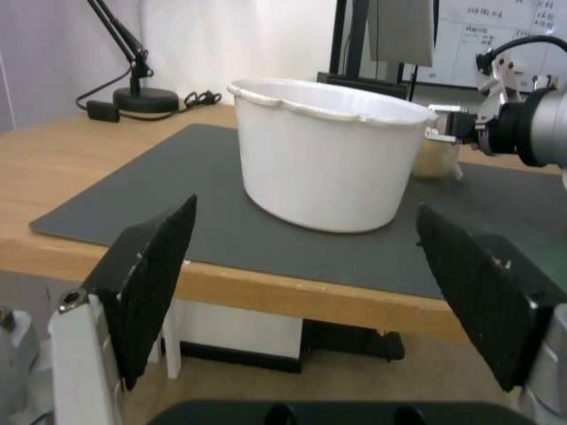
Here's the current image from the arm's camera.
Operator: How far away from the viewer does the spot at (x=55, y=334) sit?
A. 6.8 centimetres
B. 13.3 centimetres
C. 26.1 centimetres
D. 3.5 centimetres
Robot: A
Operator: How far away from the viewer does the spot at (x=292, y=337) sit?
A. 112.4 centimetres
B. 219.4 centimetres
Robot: A
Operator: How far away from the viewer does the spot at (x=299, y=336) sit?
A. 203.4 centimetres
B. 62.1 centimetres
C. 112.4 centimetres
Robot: C
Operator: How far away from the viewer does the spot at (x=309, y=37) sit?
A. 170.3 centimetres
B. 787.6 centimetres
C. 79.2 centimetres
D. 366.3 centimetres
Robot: C
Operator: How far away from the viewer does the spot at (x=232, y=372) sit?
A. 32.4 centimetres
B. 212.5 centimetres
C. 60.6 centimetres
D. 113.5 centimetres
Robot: D
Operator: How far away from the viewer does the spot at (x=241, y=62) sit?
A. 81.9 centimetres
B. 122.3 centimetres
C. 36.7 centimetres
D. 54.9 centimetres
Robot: A
